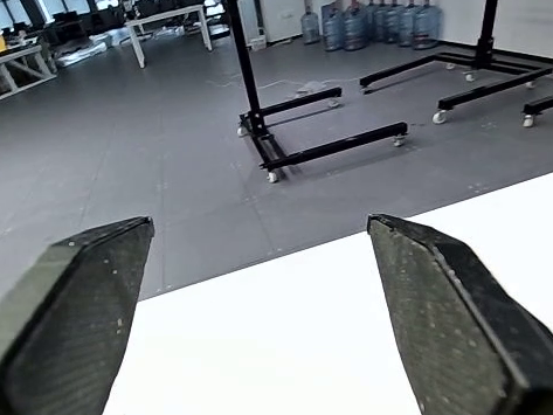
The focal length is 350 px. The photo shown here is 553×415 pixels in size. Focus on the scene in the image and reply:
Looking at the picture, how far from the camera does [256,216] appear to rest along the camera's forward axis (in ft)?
5.796

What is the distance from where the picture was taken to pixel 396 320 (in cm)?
8.7

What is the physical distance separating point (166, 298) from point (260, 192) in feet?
5.116

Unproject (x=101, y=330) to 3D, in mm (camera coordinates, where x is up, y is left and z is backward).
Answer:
(-26, 36, -72)

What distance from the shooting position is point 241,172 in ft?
7.123

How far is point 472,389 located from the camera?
0.214 feet

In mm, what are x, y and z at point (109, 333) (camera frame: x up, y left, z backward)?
(-27, 36, -75)

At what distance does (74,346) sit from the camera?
0.216ft

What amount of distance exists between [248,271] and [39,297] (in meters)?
0.355

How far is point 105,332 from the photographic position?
2.90 inches

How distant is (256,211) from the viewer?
1.804m

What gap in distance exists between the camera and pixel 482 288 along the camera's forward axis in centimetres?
6.4

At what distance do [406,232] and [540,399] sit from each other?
36mm

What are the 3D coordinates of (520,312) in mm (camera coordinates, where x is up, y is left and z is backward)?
(-18, -41, -63)

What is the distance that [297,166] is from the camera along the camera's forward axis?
211.1cm
